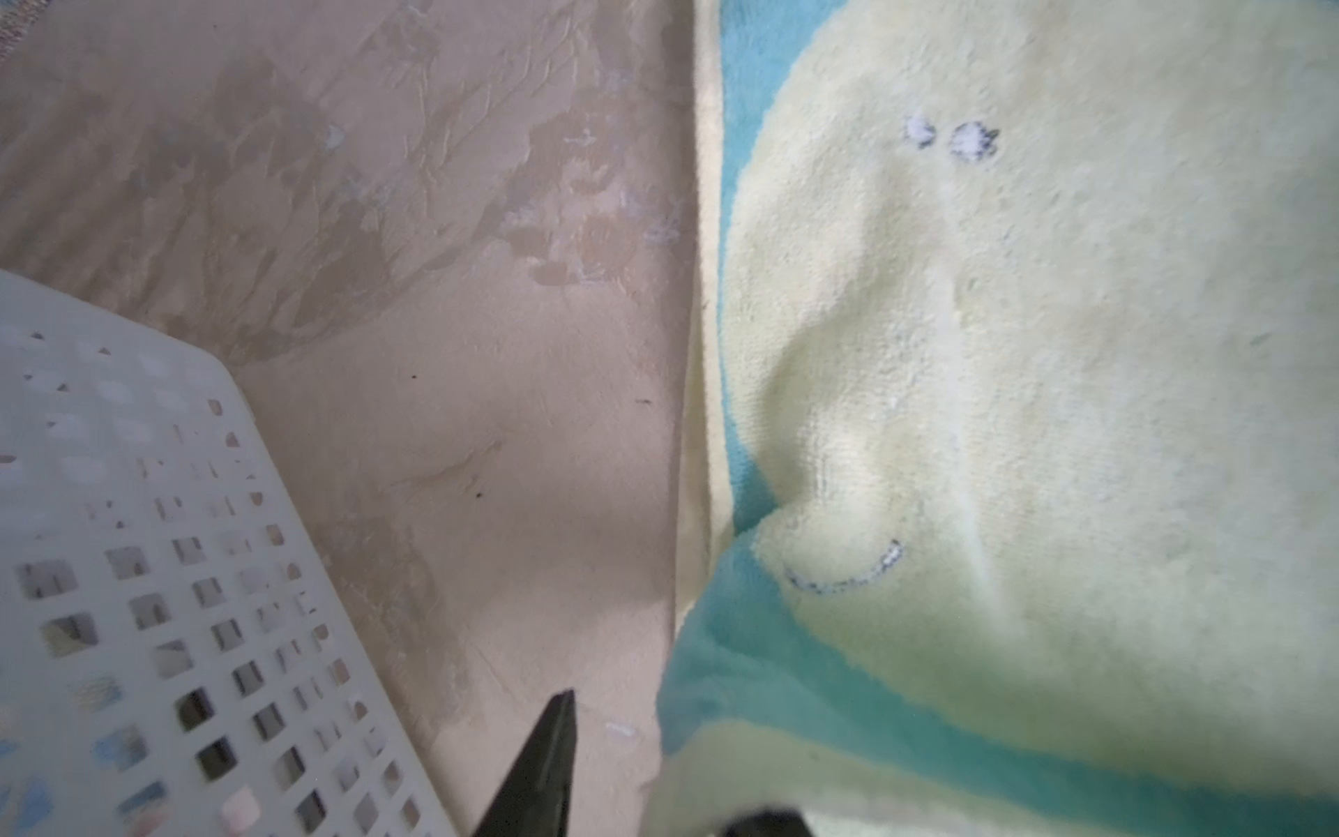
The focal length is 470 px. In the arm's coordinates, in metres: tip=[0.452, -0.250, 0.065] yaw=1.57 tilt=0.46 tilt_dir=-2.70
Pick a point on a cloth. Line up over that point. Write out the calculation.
Cloth: at (1011, 492)
Spot straight below the gripper: (672, 580)
Error right in the image ≈ 0.086 m
Error up in the image ≈ 0.029 m
Image right, in the arm's axes = (cos(yaw), sin(yaw)) = (cos(1.57), sin(1.57)) = (0.001, 1.000)
Image up, in the arm's axes = (-sin(yaw), cos(yaw)) = (-1.000, 0.001)
Move = error right × image right + error up × image up = 0.086 × (0.001, 1.000) + 0.029 × (-1.000, 0.001) = (-0.029, 0.086) m
New position = tip + move = (0.452, -0.250) + (-0.029, 0.086) = (0.423, -0.164) m
Distance to move = √((-0.029)² + 0.086²) = 0.091 m
Lined up to begin with (within 0.02 m)? 0.091 ≥ 0.02, so no
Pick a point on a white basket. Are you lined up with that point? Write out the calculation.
White basket: at (197, 713)
Spot straight below the gripper: (672, 580)
Error right in the image ≈ -0.097 m
Error up in the image ≈ -0.013 m
Image right, in the arm's axes = (cos(yaw), sin(yaw)) = (cos(1.57), sin(1.57)) = (0.001, 1.000)
Image up, in the arm's axes = (-sin(yaw), cos(yaw)) = (-1.000, 0.001)
Move = error right × image right + error up × image up = -0.097 × (0.001, 1.000) + (-0.013) × (-1.000, 0.001) = (0.013, -0.097) m
New position = tip + move = (0.452, -0.250) + (0.013, -0.097) = (0.465, -0.347) m
Distance to move = √(0.013² + (-0.097)²) = 0.098 m
Lined up (within 0.02 m)? 0.098 ≥ 0.02, so no
